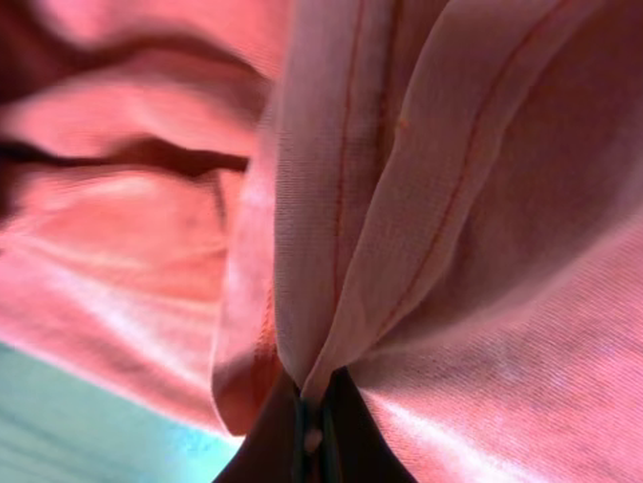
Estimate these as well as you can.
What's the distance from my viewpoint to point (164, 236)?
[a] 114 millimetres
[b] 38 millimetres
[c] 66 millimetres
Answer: a
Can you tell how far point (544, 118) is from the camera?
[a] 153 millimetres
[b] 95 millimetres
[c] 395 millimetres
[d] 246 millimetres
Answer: b
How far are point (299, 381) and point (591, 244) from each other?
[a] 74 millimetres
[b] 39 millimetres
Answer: a
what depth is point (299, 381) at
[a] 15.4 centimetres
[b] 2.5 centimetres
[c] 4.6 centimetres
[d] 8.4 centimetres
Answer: d
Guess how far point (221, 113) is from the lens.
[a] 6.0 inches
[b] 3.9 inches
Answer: b
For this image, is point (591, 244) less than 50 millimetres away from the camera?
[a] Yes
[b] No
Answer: b
